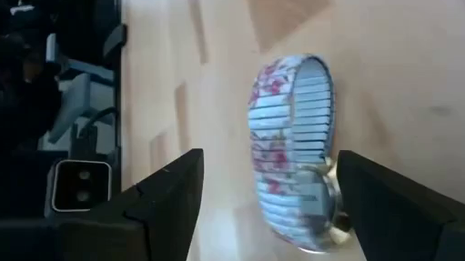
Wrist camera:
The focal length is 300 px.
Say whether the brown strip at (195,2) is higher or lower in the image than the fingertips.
higher
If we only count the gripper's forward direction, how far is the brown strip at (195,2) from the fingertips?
5.9 in
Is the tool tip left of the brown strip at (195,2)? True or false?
false
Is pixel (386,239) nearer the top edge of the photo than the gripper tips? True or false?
false
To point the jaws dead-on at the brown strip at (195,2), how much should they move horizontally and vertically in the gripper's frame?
left 1.9 in, up 2.2 in
